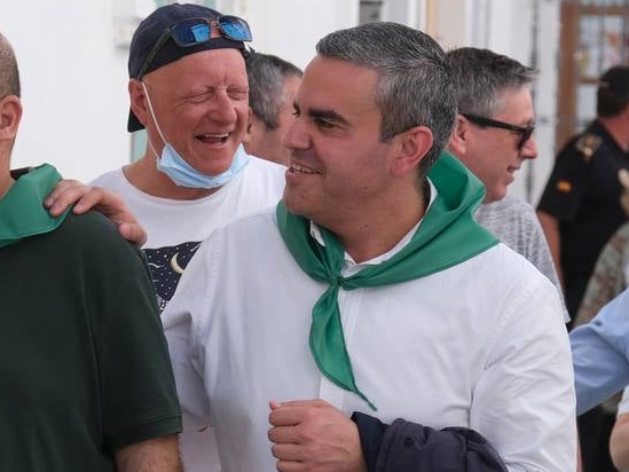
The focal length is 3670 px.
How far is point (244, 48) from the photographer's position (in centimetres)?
817

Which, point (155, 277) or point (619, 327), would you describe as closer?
point (155, 277)

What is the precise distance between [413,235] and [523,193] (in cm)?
2677

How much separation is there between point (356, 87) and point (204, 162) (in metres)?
1.58

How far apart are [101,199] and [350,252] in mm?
439

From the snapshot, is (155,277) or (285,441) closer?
(285,441)

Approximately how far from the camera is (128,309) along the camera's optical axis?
228 inches

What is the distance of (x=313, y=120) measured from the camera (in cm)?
608

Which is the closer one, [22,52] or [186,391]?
[186,391]

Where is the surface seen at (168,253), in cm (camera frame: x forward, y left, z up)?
(749, 30, -4)

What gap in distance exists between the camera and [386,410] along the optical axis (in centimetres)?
594

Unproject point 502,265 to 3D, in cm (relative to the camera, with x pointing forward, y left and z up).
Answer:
(608, -31, -5)

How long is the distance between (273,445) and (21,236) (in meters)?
0.55

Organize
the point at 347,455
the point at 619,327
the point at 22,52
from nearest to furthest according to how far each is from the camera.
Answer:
the point at 347,455 → the point at 619,327 → the point at 22,52

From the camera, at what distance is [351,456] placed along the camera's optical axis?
5661mm

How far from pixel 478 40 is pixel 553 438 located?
21.1 metres

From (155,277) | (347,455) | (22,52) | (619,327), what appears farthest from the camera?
(22,52)

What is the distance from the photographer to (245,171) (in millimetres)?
7813

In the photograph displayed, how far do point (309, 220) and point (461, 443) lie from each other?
2.08 ft

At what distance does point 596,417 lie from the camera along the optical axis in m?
18.1

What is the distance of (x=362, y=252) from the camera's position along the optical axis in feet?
20.1

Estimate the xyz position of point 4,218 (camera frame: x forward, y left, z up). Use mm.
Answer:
(5799, 491, 28)

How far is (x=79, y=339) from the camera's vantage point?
5.74 metres
